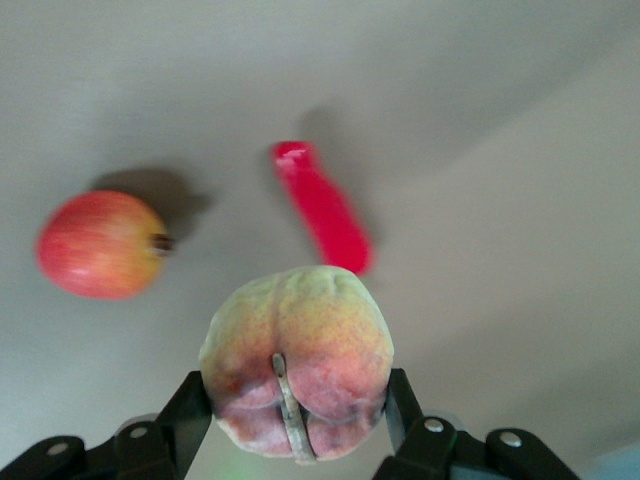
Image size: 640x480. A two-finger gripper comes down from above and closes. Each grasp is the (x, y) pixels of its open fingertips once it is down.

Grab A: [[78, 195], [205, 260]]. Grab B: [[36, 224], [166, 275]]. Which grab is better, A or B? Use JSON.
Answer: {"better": "B", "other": "slips"}

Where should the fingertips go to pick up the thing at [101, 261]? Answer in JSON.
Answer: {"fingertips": [[41, 205], [169, 273]]}

